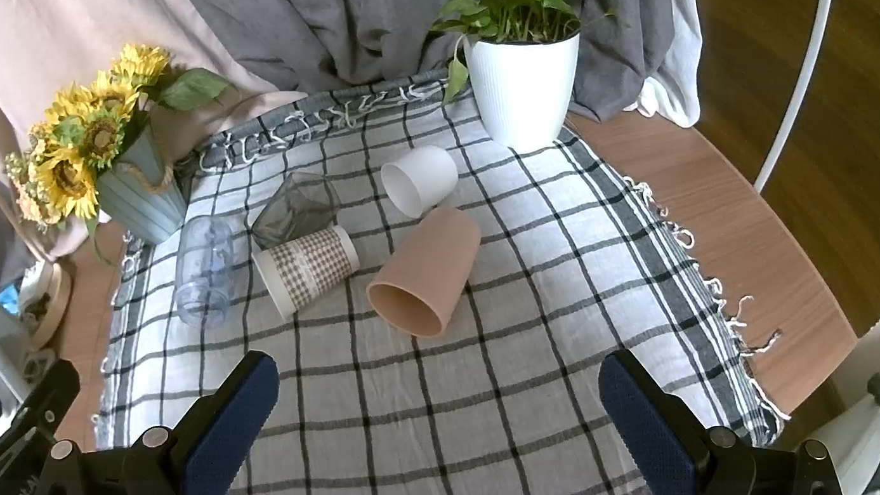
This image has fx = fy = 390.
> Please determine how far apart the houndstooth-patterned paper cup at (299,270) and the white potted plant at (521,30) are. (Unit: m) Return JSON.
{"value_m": 0.363}
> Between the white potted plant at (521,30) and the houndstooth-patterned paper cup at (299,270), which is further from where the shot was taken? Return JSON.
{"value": "white potted plant"}
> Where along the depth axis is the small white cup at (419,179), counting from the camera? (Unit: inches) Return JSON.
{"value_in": 15.5}
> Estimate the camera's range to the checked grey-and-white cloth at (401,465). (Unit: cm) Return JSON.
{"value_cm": 27.4}
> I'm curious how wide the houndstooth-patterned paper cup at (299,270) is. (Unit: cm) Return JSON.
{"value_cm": 5.7}
